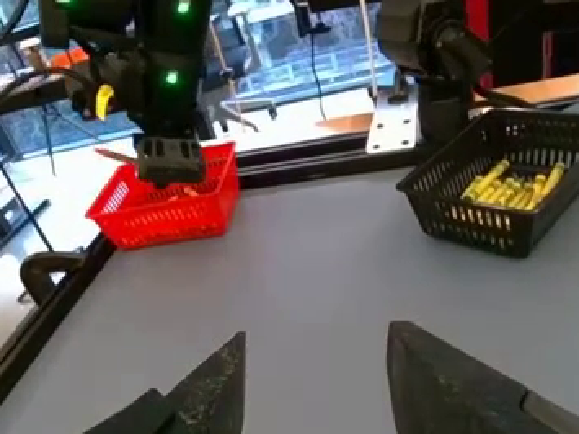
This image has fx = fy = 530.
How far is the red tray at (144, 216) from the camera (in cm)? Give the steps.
True size ≈ 16.1 cm
Edges: (91, 209), (239, 186)
Size in the image = √((239 - 91)² + (209 - 186)²) = 150 px
Depth = focal length · true size / size in the image = 530 · 16.1 / 150 = 56.9 cm
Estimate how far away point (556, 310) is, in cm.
34.5
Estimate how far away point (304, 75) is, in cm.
305.1
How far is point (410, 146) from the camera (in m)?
0.548
